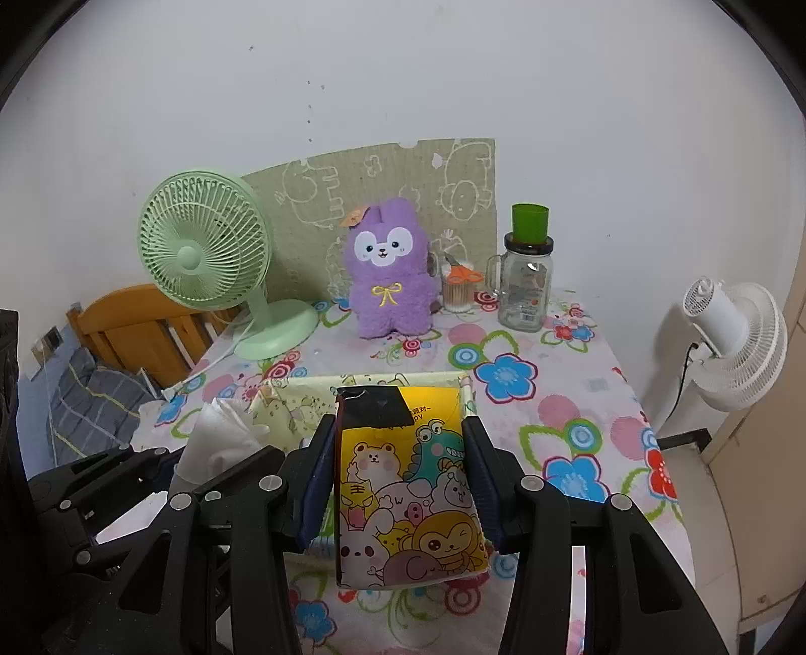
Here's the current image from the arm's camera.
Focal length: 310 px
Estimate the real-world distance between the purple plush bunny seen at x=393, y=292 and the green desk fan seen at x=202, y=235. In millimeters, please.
279 mm
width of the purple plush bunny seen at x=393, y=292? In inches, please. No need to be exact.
5 in
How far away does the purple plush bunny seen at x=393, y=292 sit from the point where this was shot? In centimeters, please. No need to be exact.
45 cm
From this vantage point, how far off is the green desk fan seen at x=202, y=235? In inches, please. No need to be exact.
12 in
